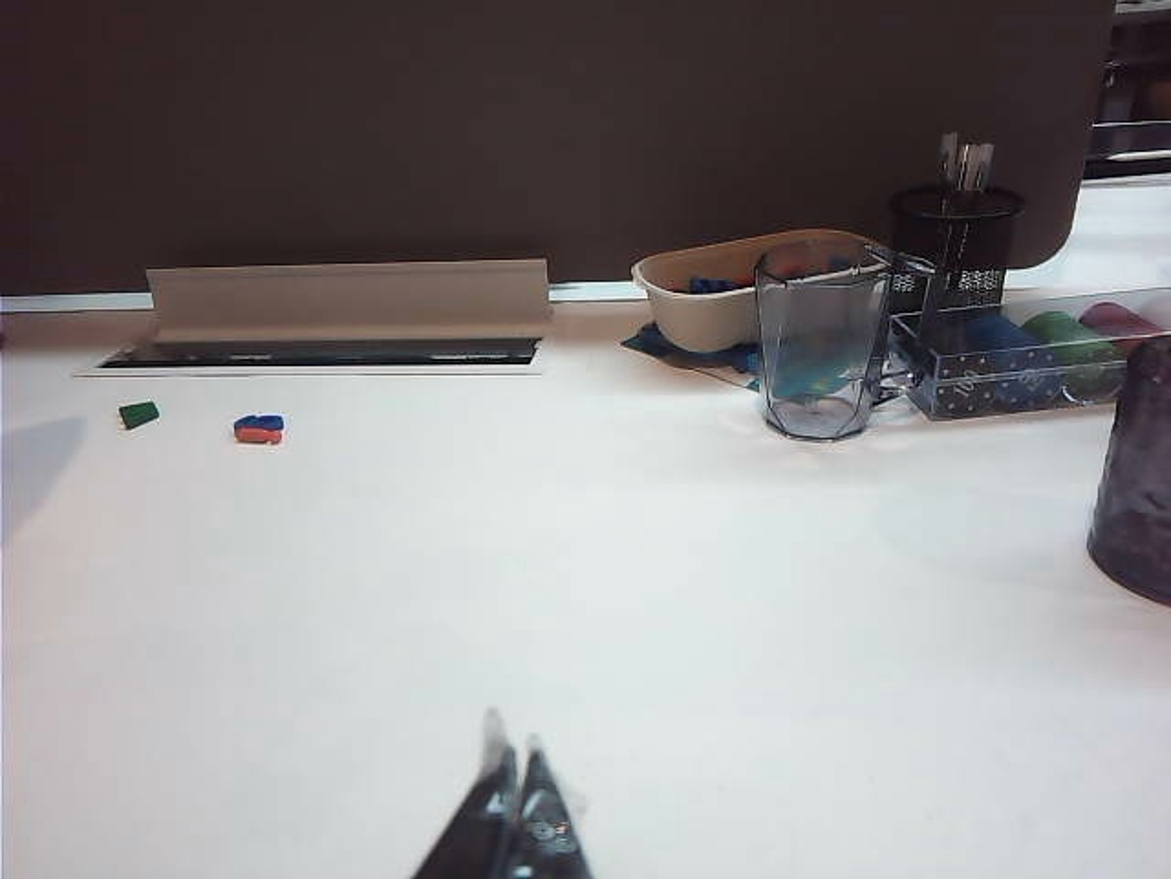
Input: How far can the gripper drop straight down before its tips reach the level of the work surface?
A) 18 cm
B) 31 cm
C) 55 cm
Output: A
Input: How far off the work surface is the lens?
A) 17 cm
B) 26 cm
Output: B
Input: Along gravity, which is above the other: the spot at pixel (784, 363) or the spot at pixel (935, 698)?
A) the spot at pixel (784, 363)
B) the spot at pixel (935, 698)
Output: A
